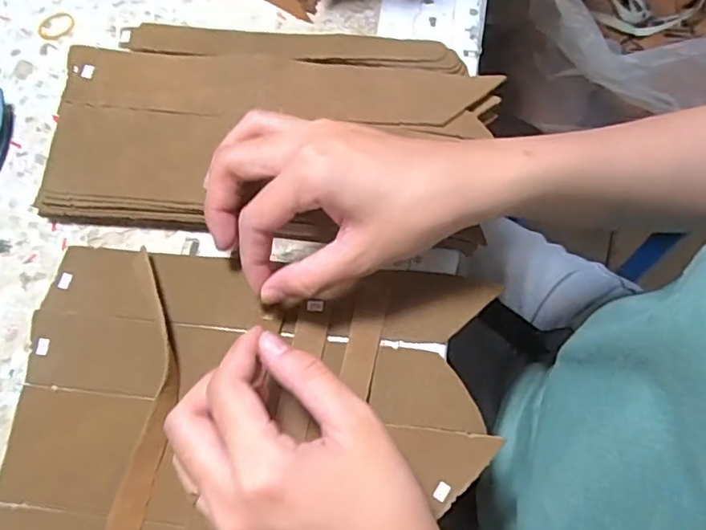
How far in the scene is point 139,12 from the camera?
0.383 meters

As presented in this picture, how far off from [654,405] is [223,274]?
215 mm

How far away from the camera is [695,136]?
31.5 cm

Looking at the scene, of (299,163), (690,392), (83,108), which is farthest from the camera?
(83,108)

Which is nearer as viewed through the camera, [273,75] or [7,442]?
[7,442]

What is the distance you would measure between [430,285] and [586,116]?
0.384m

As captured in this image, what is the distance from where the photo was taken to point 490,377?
48.7 centimetres

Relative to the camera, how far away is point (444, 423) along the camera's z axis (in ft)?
0.972

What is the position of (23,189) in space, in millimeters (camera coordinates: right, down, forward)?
(-189, -44, 339)

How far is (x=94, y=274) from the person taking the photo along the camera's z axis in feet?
1.051

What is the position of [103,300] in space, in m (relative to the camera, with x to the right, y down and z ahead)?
(-0.133, 0.019, 0.315)

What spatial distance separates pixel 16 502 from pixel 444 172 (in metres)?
0.253

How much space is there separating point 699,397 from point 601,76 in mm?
385

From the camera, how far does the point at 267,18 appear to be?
1.248 ft

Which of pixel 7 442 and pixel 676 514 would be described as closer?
pixel 676 514

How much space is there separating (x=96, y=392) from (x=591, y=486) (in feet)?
0.802

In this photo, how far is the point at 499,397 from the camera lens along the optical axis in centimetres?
48.6

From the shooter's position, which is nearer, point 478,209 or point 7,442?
point 478,209

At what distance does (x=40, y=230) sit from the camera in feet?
1.085

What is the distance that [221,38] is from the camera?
354 mm

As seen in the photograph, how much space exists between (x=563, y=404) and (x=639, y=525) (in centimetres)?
7.2

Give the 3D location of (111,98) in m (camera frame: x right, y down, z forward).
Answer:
(-0.137, -0.094, 0.333)

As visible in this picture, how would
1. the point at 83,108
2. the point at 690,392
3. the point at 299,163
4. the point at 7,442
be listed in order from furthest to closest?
the point at 83,108
the point at 7,442
the point at 299,163
the point at 690,392
